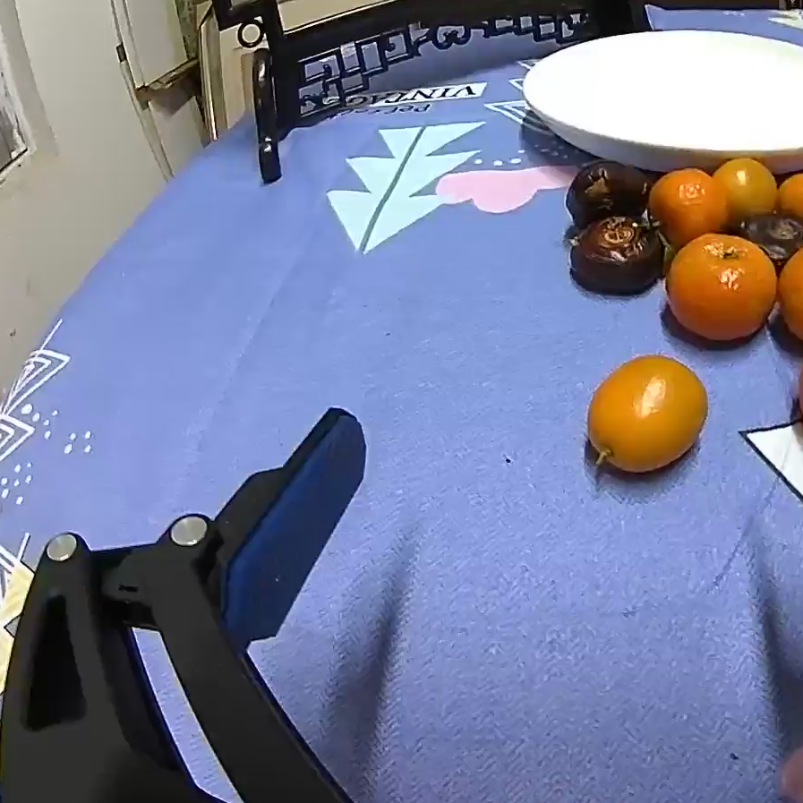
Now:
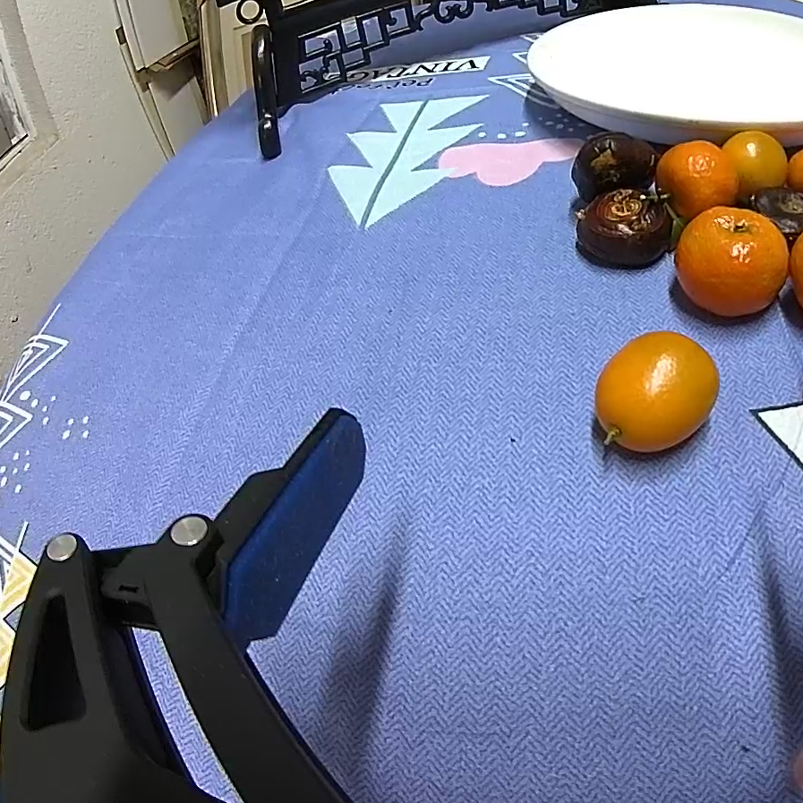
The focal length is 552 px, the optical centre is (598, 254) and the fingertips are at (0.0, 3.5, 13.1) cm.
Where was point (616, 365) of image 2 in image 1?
[608, 387]
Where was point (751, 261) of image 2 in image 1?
[740, 287]
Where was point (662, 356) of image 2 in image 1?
[653, 379]
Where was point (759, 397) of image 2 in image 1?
[747, 419]
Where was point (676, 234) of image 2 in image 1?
[667, 261]
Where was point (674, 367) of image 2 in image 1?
[664, 389]
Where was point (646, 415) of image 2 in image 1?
[637, 435]
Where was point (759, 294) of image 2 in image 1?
[748, 319]
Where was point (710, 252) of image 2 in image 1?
[700, 277]
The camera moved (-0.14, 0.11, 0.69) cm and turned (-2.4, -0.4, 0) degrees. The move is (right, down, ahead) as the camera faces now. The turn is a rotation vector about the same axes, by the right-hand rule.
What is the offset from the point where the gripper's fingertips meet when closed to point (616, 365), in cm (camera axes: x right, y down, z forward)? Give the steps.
In image 1: (608, 387)
Lens distortion: small
With the camera's turn undone = (608, 387) rotated by (2.4, 0.4, 0) degrees = (612, 363)
Disparity in x = 612 − 616 = -4 px, too small to triangulate
Depth ≈ 16.6 cm
Right of the camera = (x − centre x) × depth / focal length = (616 − 598) × 16.6 / 552 = 0.5 cm
Down from the camera = (y − centre y) × depth / focal length = (365 − 254) × 16.6 / 552 = 3.3 cm
Offset = (right, down, depth) − fingertips = (0.5, 3.3, 16.6) − (0.0, 3.5, 13.1) = (0.5, -0.2, 3.5) cm
Between the fingers? no
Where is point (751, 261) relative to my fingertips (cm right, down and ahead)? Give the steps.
In image 1: (740, 287)
Lens distortion: small
With the camera's turn undone = (740, 287) rotated by (2.4, 0.4, 0) degrees = (744, 264)
Disparity in x = 744 − 751 = -7 px, too small to triangulate
Depth ≈ 19.9 cm
Right of the camera ≈ 5.7 cm
Down from the camera ≈ 0.3 cm
Offset = (right, down, depth) − fingertips = (5.7, 0.3, 19.9) − (0.0, 3.5, 13.1) = (5.7, -3.2, 6.8) cm
Between the fingers? no
